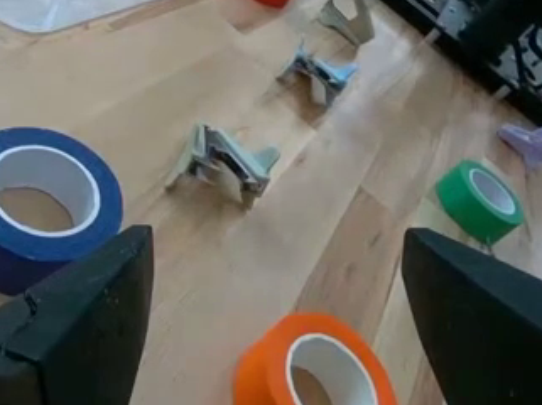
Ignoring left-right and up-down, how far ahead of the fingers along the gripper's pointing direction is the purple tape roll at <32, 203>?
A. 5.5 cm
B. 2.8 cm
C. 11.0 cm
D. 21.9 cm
C. 11.0 cm
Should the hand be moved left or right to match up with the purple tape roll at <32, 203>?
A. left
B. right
A. left
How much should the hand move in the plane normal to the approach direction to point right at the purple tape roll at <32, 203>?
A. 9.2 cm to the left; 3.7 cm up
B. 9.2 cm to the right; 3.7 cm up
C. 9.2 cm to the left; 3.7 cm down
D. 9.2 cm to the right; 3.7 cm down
C. 9.2 cm to the left; 3.7 cm down
